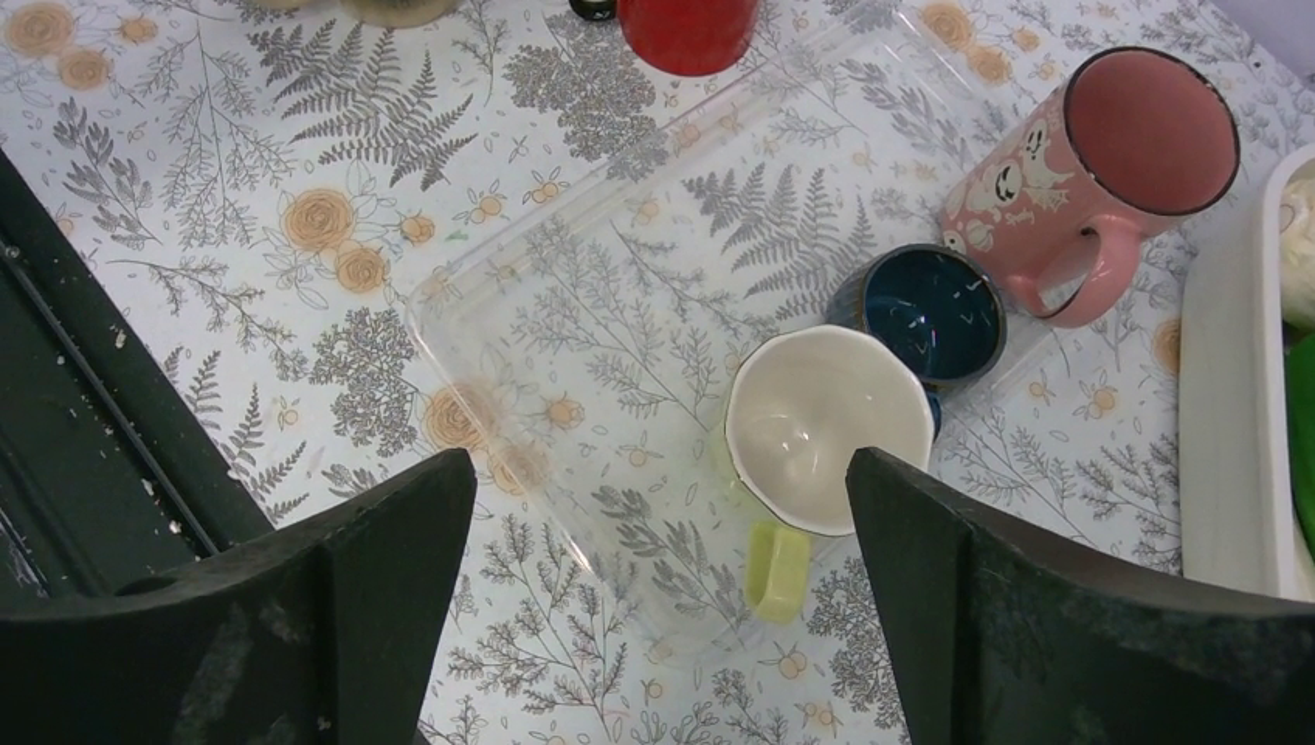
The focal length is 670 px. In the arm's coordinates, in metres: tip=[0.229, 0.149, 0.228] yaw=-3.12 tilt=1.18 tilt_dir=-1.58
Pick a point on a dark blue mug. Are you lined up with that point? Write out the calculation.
Dark blue mug: pixel (920, 298)
Where the gripper would land if lowered vertically: (631, 536)
Error right in the picture ≈ 0.160 m
Error up in the picture ≈ 0.130 m
Picture right, in the arm's axes = (cos(yaw), sin(yaw)) = (cos(-3.12), sin(-3.12)) = (-1.000, -0.022)
Picture up, in the arm's axes = (-sin(yaw), cos(yaw)) = (0.022, -1.000)
Move = error right × picture right + error up × picture up = 0.160 × (-1.000, -0.022) + 0.130 × (0.022, -1.000) = (-0.157, -0.134) m
Goal = tip + move = (0.229, 0.149) + (-0.157, -0.134) = (0.072, 0.015) m
Length of the move = √((-0.157)² + (-0.134)²) = 0.206 m
Lined up (within 0.02 m)? 0.206 ≥ 0.02, so no
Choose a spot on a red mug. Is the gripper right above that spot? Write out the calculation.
Red mug: pixel (687, 34)
Where the gripper would land if lowered vertically: (631, 536)
Error right in the picture ≈ 0.028 m
Error up in the picture ≈ 0.289 m
Picture right, in the arm's axes = (cos(yaw), sin(yaw)) = (cos(-3.12), sin(-3.12)) = (-1.000, -0.022)
Picture up, in the arm's axes = (-sin(yaw), cos(yaw)) = (0.022, -1.000)
Move = error right × picture right + error up × picture up = 0.028 × (-1.000, -0.022) + 0.289 × (0.022, -1.000) = (-0.022, -0.290) m
Goal = tip + move = (0.229, 0.149) + (-0.022, -0.290) = (0.207, -0.141) m
Length of the move = √((-0.022)² + (-0.290)²) = 0.291 m
Lined up (within 0.02 m)? 0.291 ≥ 0.02, so no
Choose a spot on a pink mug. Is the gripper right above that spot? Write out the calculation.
Pink mug: pixel (1120, 159)
Where the gripper would land if lowered vertically: (631, 536)
Error right in the picture ≈ 0.234 m
Error up in the picture ≈ 0.173 m
Picture right, in the arm's axes = (cos(yaw), sin(yaw)) = (cos(-3.12), sin(-3.12)) = (-1.000, -0.022)
Picture up, in the arm's axes = (-sin(yaw), cos(yaw)) = (0.022, -1.000)
Move = error right × picture right + error up × picture up = 0.234 × (-1.000, -0.022) + 0.173 × (0.022, -1.000) = (-0.230, -0.178) m
Goal = tip + move = (0.229, 0.149) + (-0.230, -0.178) = (-0.001, -0.029) m
Length of the move = √((-0.230)² + (-0.178)²) = 0.291 m
Lined up (within 0.02 m)? 0.291 ≥ 0.02, so no
